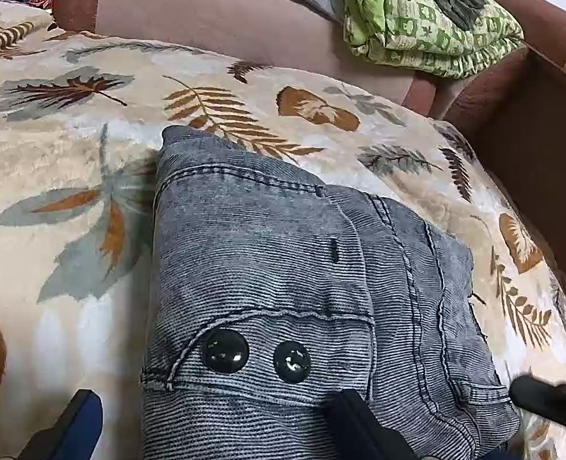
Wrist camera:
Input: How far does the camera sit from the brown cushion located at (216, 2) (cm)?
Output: 53.0 centimetres or so.
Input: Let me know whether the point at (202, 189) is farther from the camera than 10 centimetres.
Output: yes
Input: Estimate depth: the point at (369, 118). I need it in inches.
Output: About 21.1 inches.
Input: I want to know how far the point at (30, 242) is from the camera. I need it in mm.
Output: The camera is 156 millimetres from the point at (30, 242).
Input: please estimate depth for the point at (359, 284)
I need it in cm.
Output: Looks like 14.2 centimetres.
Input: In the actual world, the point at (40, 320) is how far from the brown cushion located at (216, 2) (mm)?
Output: Straight line: 602 millimetres.
